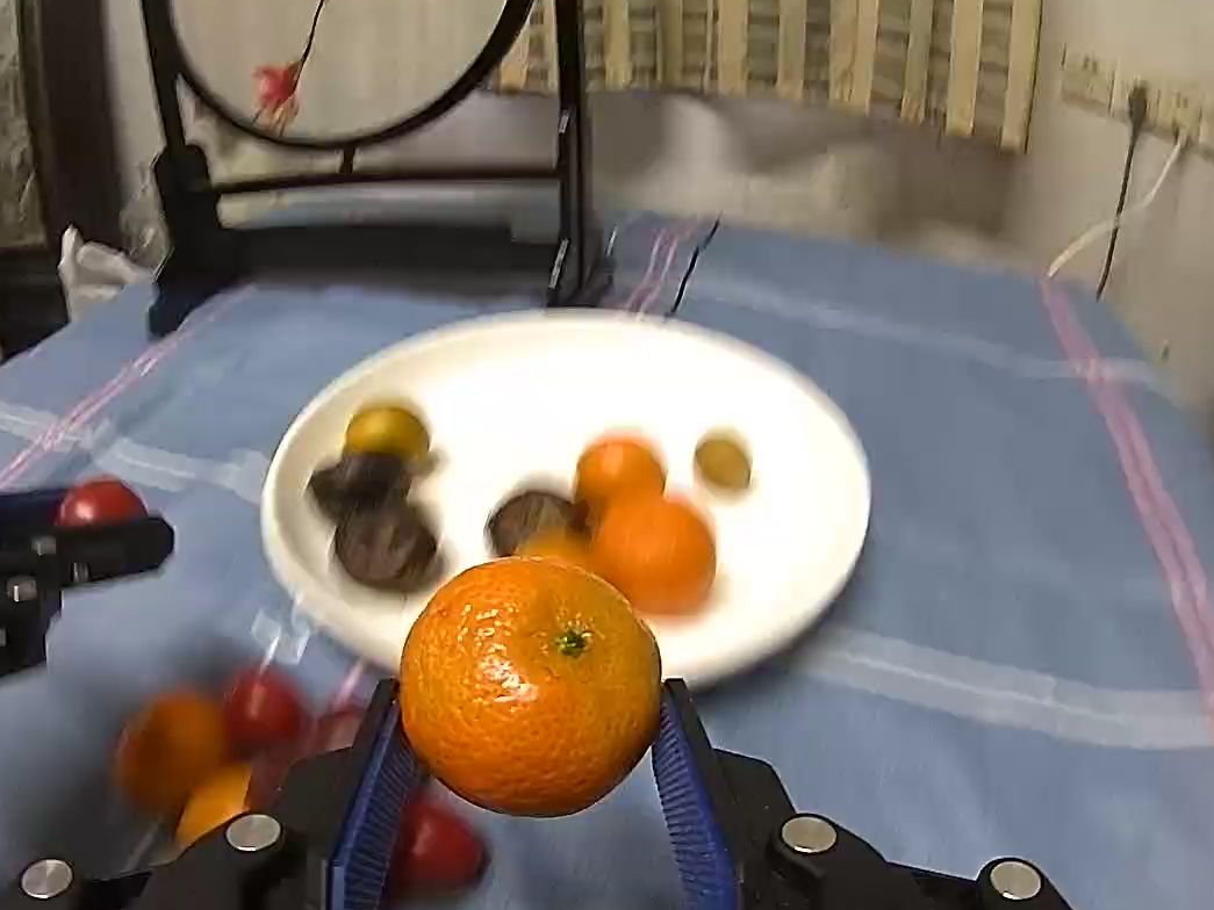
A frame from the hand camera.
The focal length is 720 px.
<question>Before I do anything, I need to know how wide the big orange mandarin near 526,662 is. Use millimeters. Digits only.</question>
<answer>40</answer>
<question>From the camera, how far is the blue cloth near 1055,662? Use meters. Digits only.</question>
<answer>0.227</answer>
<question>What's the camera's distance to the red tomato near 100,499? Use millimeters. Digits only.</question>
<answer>186</answer>
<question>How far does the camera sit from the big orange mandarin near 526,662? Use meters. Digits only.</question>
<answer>0.101</answer>
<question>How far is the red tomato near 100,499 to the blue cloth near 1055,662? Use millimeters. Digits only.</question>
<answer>347</answer>
